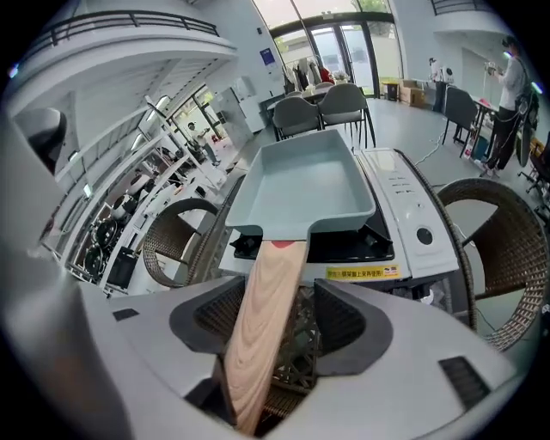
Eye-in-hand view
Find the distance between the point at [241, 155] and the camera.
281.1 cm

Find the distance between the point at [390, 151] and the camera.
20.0 cm

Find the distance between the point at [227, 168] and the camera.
282.4 cm

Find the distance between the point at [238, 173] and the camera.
211.6 cm

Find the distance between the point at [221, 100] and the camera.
294.5 cm

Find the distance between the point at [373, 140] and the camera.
123.7 cm

